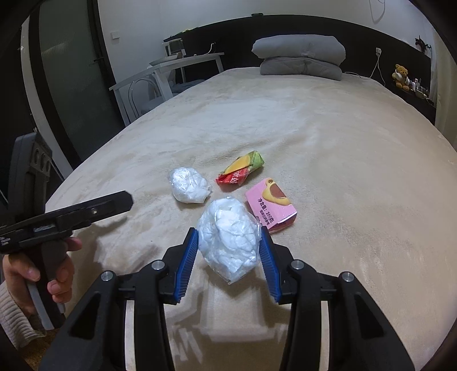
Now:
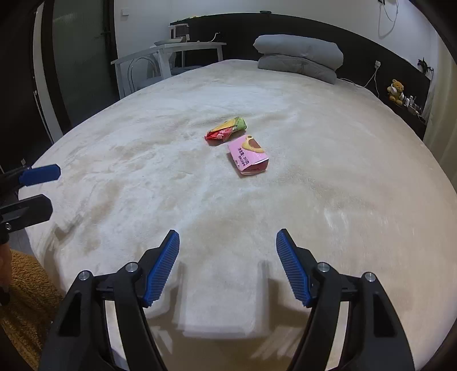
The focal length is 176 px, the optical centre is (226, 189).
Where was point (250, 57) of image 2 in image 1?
[251, 63]
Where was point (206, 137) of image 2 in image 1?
[218, 181]
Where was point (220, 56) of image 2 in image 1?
[220, 67]
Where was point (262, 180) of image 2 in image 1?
[290, 238]
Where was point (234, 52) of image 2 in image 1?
[234, 60]
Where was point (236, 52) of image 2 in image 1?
[235, 59]
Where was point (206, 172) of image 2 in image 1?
hidden
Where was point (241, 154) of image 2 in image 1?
[263, 208]
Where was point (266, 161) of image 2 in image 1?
[294, 216]
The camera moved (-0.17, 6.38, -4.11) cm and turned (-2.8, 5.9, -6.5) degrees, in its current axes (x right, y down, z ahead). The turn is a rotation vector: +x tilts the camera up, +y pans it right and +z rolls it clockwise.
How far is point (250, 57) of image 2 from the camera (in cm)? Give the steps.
Match in image 1: (251, 63)
Lens distortion: too large to triangulate
Depth by eye ≈ 141.2 cm
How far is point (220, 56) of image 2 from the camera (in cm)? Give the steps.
Match in image 1: (220, 67)
Lens distortion: too large to triangulate
Depth by eye ≈ 148.6 cm
